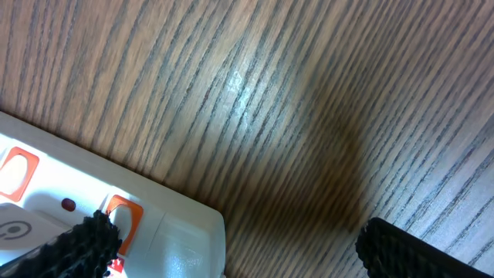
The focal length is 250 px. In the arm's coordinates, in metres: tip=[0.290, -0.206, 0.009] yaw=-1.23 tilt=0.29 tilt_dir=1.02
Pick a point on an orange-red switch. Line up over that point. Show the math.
Orange-red switch: pixel (123, 215)
Spot straight below the gripper: (252, 206)
Offset right in the picture: about -0.051 m
Offset up in the picture: about 0.001 m
Picture right, in the arm's axes = (cos(yaw), sin(yaw)) = (cos(-1.23), sin(-1.23)) = (0.334, -0.942)
Picture up, in the arm's axes = (-sin(yaw), cos(yaw)) = (0.942, 0.334)
Move = offset right * picture right + offset up * picture up = -0.051 * (0.334, -0.942) + 0.001 * (0.942, 0.334) = (-0.016, 0.048) m
Goal = tip + move = (0.290, -0.206) + (-0.016, 0.048) = (0.274, -0.158) m
Distance to move = sqrt((-0.016)^2 + 0.048^2) = 0.051 m
Lined up already (within 0.02 m)? 0.051 >= 0.02, so no
